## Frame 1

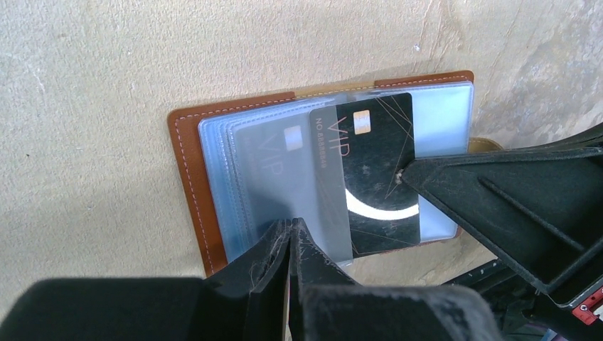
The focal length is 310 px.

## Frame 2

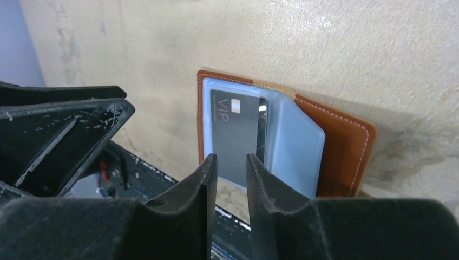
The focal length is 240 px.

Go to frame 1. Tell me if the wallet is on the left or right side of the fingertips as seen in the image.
left
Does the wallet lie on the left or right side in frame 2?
right
